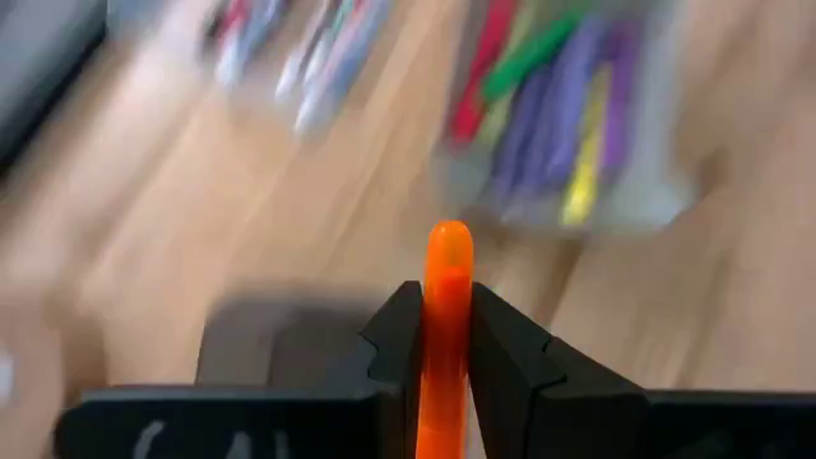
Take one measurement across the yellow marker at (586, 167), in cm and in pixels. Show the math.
Real size ≈ 13.2 cm
Edges: (574, 226), (609, 65)
Apparent size = sqrt((609 - 574)^2 + (226 - 65)^2) = 165 px
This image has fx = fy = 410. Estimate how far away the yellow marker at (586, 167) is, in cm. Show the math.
Distance from the camera = focal length * real size / apparent size = 410 * 13.2 / 165 = 32.8 cm
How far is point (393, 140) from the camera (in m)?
0.33
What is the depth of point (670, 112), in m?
0.33
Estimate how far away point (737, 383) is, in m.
0.28
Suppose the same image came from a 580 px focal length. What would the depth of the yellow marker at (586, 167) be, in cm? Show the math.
Distance from the camera = focal length * real size / apparent size = 580 * 13.2 / 165 = 46.4 cm
